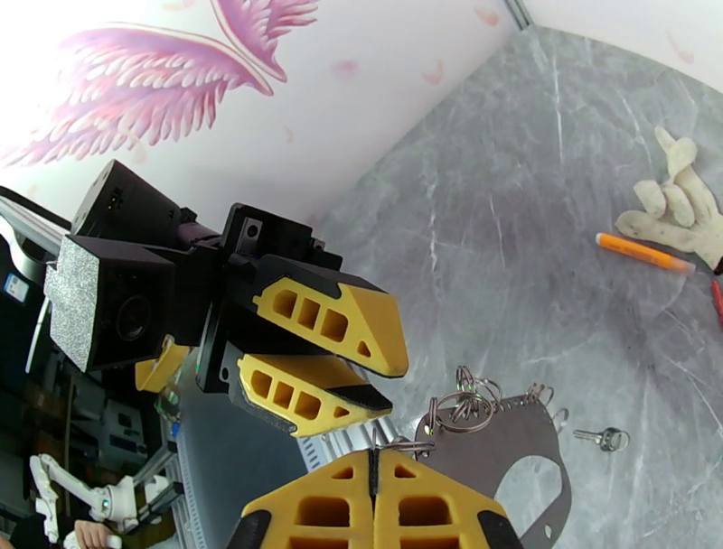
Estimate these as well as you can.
Q: quick check: the spot at [75, 440] or the spot at [429, 162] closer to cam?
A: The spot at [429, 162]
Q: quick check: the spot at [474, 518] or the spot at [461, 129] closer to cam?
A: The spot at [474, 518]
Q: quick check: the spot at [342, 94] or the spot at [436, 248] closer to cam?
A: The spot at [436, 248]
Q: How far is the spot at [173, 160] from me, looking through this camera?
A: 23.9 inches
Q: How far apart, point to point, are the spot at [474, 518] and the spot at [436, 248]?
A: 19.4 inches
Q: Can you estimate how far the spot at [75, 440] is from the spot at [342, 94]?
A: 120.4 inches
Q: Find the real distance, not the image one, between the spot at [173, 160] and the spot at [429, 162].
A: 18.4 inches
